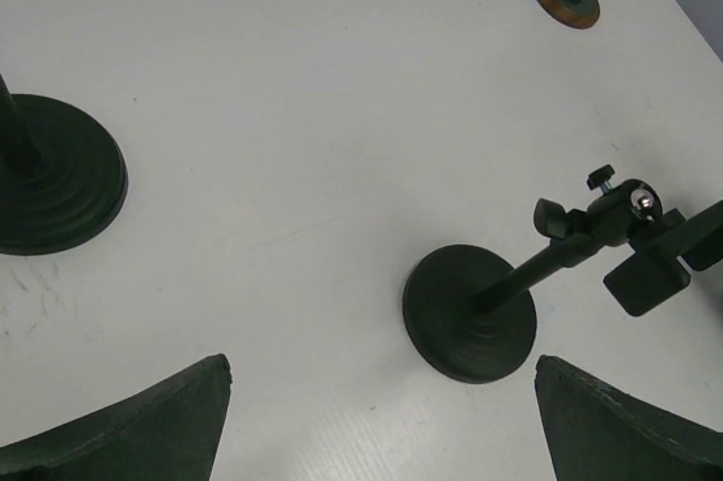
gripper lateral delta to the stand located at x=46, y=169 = left by 213 mm
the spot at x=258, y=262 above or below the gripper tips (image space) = above
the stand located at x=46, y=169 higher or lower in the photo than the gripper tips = higher
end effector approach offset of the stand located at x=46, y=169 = 189 mm
